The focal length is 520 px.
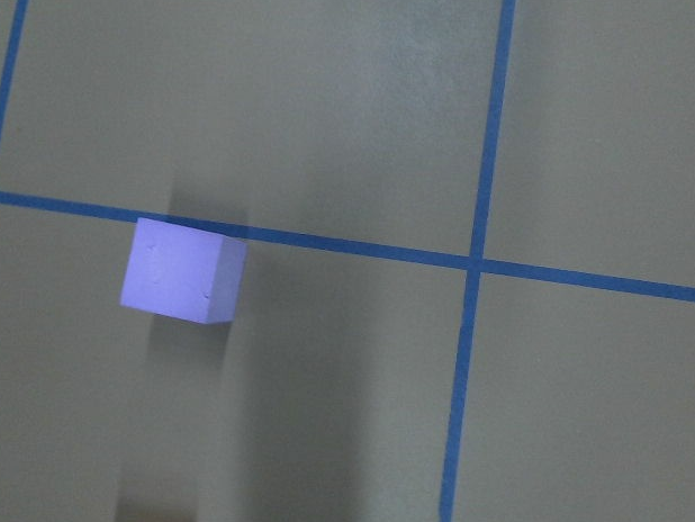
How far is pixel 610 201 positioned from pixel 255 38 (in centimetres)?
30.4

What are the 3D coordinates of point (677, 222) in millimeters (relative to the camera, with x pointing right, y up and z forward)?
(243, 29, 384)

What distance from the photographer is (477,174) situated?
0.40 meters

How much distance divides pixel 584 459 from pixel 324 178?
283mm

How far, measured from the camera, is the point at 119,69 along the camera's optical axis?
0.42m

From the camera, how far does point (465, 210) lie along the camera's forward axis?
39.6 centimetres

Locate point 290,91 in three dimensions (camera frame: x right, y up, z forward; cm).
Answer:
(-4.5, 13.5, 41.3)

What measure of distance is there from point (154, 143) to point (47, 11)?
0.497 feet

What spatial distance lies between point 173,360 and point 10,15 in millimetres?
326

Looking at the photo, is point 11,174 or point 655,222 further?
point 11,174

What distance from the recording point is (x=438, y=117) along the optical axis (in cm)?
40.3

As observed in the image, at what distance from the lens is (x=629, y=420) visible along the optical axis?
0.38 meters

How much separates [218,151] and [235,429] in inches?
8.56

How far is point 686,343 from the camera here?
1.234ft

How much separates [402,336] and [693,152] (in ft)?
0.84

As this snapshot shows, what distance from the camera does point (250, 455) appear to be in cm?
39.3

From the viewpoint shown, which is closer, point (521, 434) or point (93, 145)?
point (521, 434)

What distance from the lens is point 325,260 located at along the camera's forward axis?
0.40 m

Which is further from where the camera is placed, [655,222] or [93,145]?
[93,145]

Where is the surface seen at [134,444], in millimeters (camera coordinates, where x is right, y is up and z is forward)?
(-165, -142, 400)

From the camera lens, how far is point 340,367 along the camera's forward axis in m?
0.39
